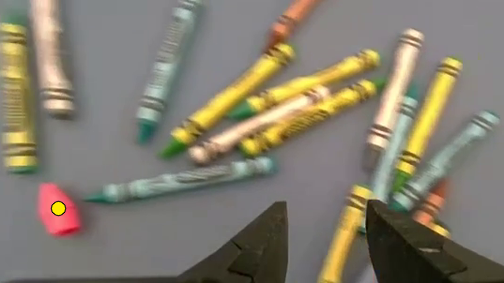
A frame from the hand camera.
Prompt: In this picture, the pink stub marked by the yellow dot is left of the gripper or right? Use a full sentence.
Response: Horizontally, the pink stub marked by the yellow dot is offset from the gripper to the left.

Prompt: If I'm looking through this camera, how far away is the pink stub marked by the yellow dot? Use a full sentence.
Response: The pink stub marked by the yellow dot is at a depth of 13.6 centimeters.

